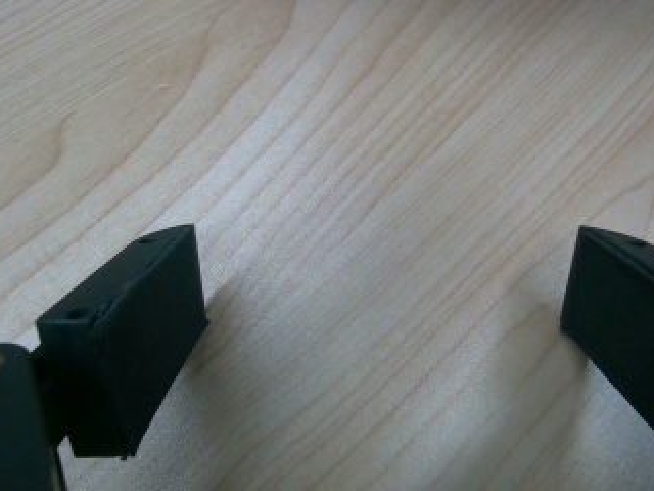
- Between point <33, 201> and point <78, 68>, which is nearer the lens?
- point <33, 201>
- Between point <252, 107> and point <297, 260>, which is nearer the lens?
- point <297, 260>
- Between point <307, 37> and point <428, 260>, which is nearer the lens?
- point <428, 260>
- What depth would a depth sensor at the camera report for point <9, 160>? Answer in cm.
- 12.3 centimetres
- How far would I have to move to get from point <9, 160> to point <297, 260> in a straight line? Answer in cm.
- 8.5 centimetres
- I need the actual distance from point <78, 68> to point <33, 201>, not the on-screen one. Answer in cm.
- 4.7 centimetres
